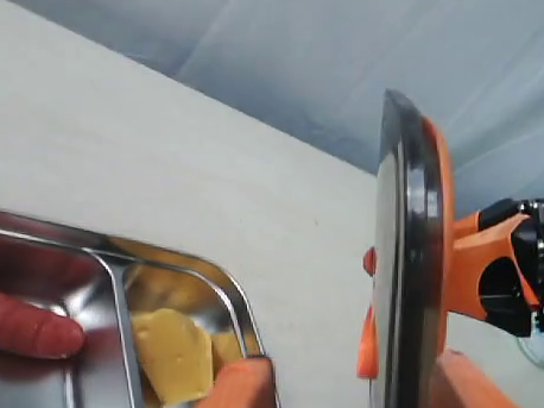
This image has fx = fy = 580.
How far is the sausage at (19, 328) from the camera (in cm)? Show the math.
True size ≈ 2.7 cm
Edges: (10, 351), (29, 305)
Size in the image = √((29 - 10)² + (351 - 305)²) = 50 px
Depth = focal length × true size / size in the image = 580 × 2.7 / 50 = 31.3 cm
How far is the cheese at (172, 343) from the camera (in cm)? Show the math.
True size ≈ 6.4 cm
Edges: (165, 308), (186, 401)
Size in the image = √((186 - 165)² + (401 - 308)²) = 95 px
Depth = focal length × true size / size in the image = 580 × 6.4 / 95 = 39.1 cm
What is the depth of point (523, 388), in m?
0.821
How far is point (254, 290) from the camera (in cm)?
53.7
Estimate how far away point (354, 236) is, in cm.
76.1
